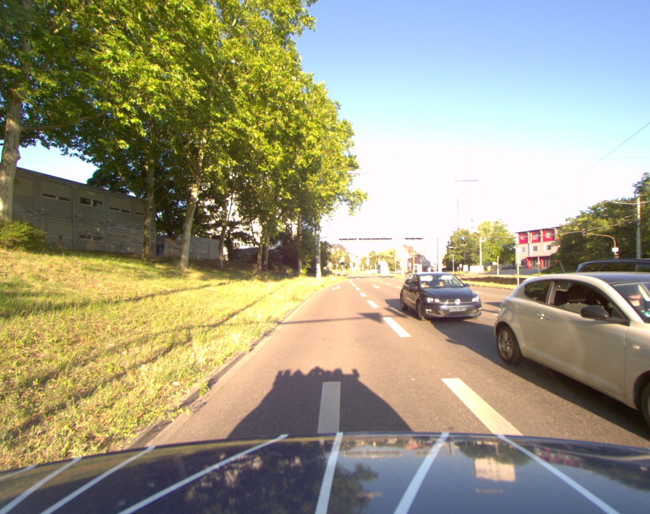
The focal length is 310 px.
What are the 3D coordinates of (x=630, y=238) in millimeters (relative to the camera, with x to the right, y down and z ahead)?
(46811, -2832, 45690)

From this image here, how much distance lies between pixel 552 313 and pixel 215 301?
1240 centimetres

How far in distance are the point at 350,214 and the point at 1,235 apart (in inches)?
1304

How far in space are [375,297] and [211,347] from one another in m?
13.2

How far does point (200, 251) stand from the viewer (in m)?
39.3

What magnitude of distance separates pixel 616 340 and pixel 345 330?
6.46 meters

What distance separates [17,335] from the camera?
5.68m

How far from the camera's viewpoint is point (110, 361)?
5.52 metres

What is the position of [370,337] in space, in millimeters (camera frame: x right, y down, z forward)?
(1176, 2030, 7708)

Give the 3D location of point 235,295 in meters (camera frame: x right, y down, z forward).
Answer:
(-4.47, 1.99, 16.06)

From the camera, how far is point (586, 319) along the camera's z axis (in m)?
3.83

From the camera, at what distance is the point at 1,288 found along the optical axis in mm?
7999

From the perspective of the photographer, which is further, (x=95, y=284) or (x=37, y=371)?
(x=95, y=284)

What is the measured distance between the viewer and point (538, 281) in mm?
32450

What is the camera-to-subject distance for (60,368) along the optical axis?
476cm

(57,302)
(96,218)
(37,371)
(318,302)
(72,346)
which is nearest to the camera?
(37,371)

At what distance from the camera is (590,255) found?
48.7 m

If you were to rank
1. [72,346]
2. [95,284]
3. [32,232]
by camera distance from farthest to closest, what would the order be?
1. [32,232]
2. [95,284]
3. [72,346]

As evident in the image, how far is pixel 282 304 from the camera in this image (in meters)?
14.5

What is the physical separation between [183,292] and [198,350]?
7.99 m

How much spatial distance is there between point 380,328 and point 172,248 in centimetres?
3063

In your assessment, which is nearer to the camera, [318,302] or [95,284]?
[95,284]

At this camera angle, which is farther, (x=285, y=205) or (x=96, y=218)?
(x=96, y=218)
